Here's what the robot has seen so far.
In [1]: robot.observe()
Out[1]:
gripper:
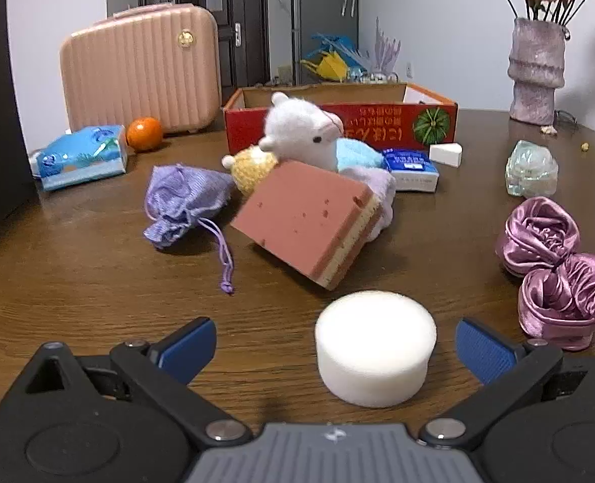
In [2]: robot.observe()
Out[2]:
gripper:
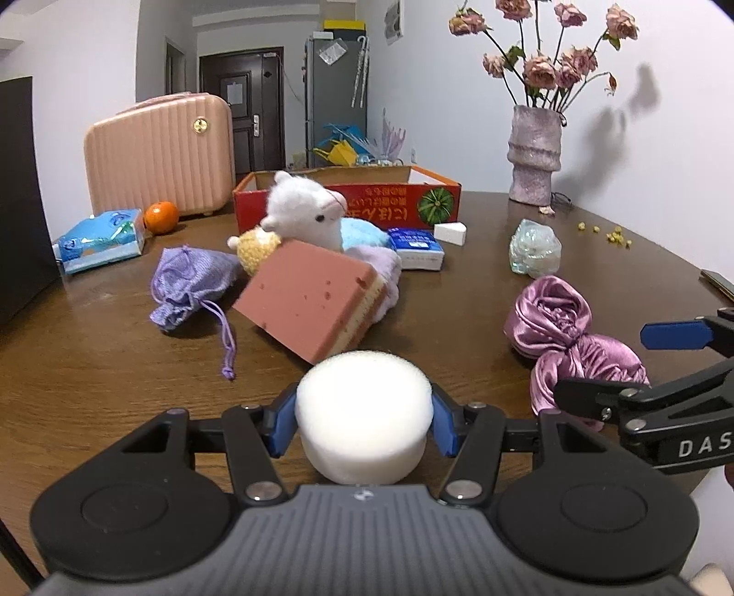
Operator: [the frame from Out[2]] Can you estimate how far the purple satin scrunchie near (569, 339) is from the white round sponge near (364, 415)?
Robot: 14.8 cm.
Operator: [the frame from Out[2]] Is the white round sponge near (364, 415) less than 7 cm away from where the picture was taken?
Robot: No.
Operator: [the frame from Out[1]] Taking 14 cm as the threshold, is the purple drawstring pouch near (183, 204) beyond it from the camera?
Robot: Yes.
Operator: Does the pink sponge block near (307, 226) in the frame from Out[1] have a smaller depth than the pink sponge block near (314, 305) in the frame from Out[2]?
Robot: No.
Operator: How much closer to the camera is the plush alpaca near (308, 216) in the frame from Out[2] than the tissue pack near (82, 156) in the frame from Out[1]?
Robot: 21.1 cm.
